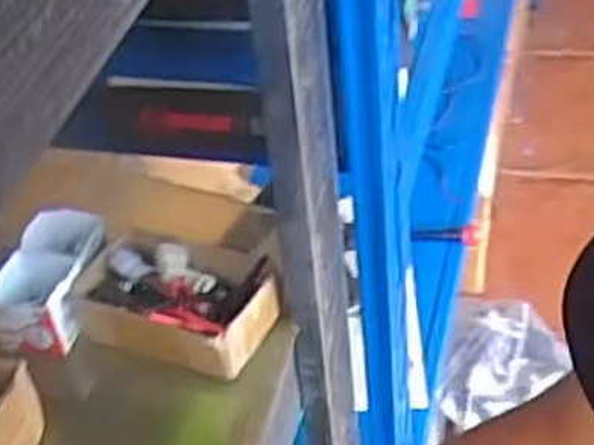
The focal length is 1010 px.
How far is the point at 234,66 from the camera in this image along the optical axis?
767 millimetres

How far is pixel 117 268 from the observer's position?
2.455 feet

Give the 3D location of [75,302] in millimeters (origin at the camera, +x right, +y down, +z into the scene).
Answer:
(-157, 57, 713)

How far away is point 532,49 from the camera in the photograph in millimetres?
2240

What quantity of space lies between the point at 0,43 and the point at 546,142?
171.7cm

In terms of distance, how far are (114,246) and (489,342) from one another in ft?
2.58

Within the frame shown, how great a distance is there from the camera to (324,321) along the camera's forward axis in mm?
735

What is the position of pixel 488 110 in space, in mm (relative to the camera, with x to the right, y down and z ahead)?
(308, -181, 1626)

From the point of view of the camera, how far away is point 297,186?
65.8cm

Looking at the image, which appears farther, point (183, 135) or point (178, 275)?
point (183, 135)

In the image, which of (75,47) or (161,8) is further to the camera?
(161,8)

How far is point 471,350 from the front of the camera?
1414 millimetres

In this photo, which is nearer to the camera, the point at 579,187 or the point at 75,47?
the point at 75,47

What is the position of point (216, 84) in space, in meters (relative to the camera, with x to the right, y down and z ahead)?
(-0.063, -0.108, 0.784)

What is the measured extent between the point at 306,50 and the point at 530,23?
1.77 metres

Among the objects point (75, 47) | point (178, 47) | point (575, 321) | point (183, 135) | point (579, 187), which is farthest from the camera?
point (579, 187)

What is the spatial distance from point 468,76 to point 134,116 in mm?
863

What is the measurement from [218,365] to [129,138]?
0.843 ft

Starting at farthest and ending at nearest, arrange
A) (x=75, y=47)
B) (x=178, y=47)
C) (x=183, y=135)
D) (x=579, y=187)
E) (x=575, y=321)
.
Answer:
(x=579, y=187), (x=183, y=135), (x=178, y=47), (x=75, y=47), (x=575, y=321)

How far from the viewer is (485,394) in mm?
1432

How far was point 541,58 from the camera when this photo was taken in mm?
2224

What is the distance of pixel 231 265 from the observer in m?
0.75
